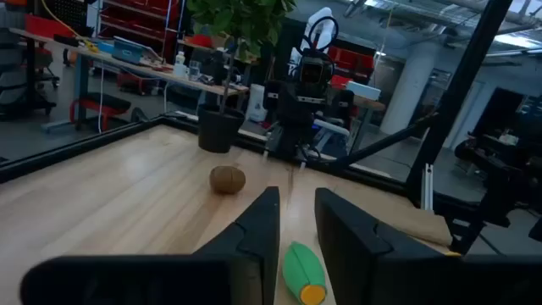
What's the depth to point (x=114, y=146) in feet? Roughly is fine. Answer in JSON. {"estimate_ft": 2}
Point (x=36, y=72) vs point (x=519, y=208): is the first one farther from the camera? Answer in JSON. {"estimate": true}
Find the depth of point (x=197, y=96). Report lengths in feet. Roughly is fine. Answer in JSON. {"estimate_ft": 11}
